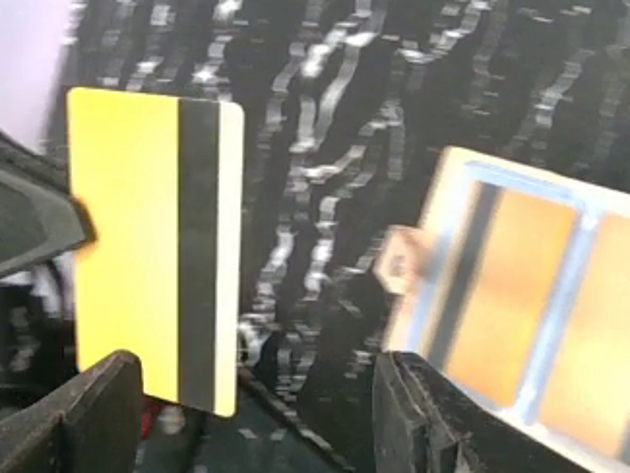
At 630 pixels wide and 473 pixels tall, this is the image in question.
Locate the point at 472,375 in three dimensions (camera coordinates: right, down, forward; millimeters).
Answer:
(67, 60, 327)

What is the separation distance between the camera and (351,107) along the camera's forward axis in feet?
1.354

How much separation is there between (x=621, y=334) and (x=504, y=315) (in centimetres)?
5.0

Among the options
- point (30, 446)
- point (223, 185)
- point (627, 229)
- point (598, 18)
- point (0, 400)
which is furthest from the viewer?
point (0, 400)

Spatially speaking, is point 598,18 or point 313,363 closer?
point 598,18

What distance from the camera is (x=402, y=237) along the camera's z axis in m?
0.345

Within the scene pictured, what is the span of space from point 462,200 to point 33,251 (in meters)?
0.199

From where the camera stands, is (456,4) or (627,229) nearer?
(627,229)

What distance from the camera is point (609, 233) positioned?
0.294 meters

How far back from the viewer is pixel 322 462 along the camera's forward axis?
39.9cm

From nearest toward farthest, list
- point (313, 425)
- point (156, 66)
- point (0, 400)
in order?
1. point (313, 425)
2. point (0, 400)
3. point (156, 66)

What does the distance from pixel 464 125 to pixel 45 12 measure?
49.3 cm

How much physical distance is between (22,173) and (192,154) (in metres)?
0.053

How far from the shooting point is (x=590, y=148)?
0.309 metres

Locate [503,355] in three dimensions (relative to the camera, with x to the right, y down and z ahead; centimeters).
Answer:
(7.8, 5.0, 31.7)

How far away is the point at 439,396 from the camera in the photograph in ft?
0.369

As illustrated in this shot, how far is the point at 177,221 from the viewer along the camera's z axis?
0.200m

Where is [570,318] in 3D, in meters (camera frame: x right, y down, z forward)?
(0.100, 0.032, 0.298)

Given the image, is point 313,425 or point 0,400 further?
point 0,400

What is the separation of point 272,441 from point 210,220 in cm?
26.5

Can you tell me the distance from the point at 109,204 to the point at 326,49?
0.254 metres

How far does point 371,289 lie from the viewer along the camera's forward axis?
387mm

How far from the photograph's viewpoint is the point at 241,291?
1.531 feet
